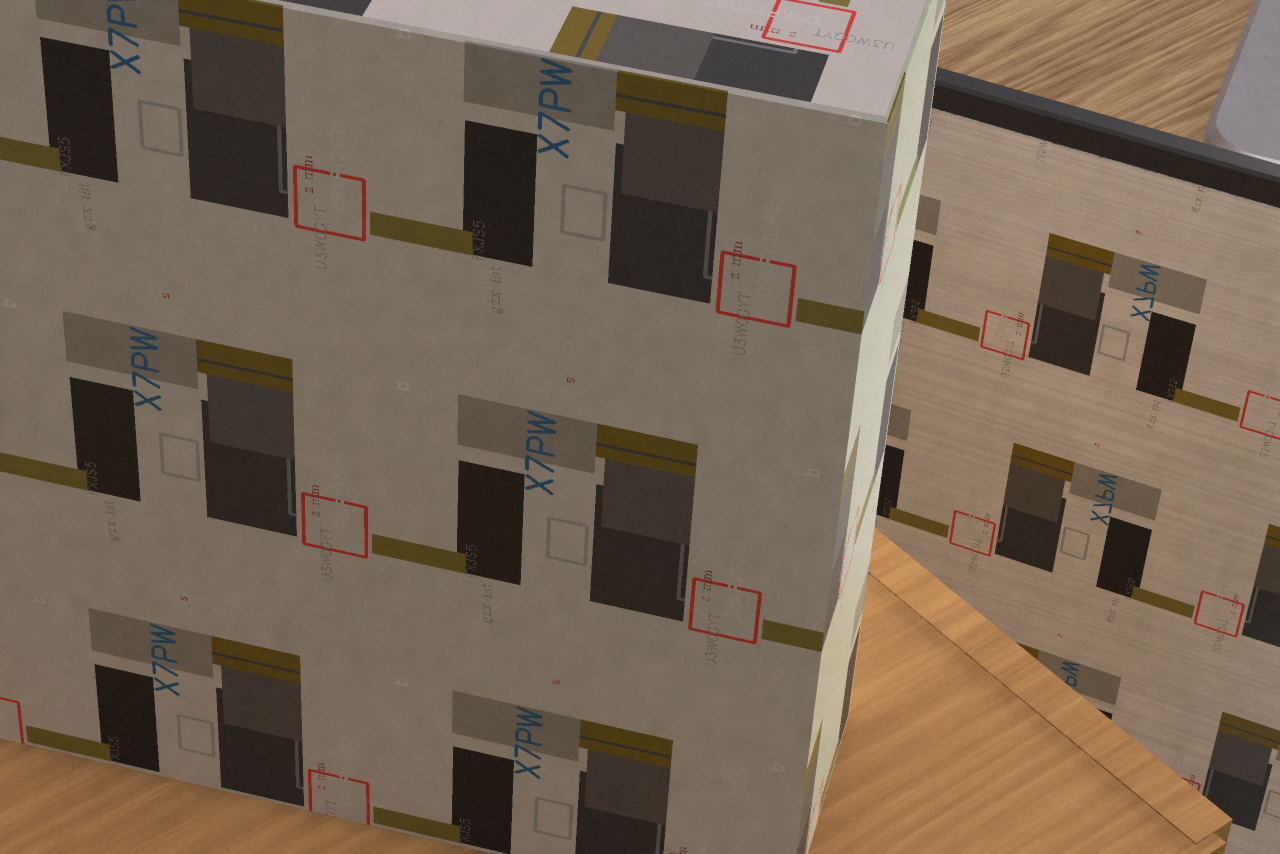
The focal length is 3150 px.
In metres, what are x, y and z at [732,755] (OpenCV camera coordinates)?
(0.018, 0.065, 0.625)

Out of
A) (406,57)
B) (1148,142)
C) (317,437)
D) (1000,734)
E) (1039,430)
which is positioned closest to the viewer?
(406,57)

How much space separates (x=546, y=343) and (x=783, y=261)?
0.051 metres

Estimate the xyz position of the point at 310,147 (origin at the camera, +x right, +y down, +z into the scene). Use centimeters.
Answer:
(-5.8, -4.9, 55.5)

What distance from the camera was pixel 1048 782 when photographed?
27.07 inches

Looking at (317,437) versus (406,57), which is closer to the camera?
(406,57)

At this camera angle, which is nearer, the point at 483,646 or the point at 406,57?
the point at 406,57

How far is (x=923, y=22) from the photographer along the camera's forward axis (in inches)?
21.42

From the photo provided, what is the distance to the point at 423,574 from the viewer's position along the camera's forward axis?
2.019ft

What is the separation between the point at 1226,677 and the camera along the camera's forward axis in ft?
3.188

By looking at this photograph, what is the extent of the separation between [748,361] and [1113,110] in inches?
101.86

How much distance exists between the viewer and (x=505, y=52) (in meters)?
0.531

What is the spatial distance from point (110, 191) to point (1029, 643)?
490 millimetres

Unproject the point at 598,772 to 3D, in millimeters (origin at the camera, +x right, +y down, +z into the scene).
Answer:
(-8, 70, 638)

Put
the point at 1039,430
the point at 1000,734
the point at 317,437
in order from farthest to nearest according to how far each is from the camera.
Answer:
the point at 1039,430 → the point at 1000,734 → the point at 317,437

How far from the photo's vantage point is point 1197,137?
306.4cm

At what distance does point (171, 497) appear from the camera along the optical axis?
62.0 cm

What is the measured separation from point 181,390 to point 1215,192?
367mm

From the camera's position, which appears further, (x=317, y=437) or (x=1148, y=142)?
(x=1148, y=142)

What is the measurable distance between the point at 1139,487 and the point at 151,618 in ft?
1.274

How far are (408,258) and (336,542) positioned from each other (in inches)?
2.96

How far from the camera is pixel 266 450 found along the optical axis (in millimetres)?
605

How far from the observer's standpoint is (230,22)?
1.779 ft
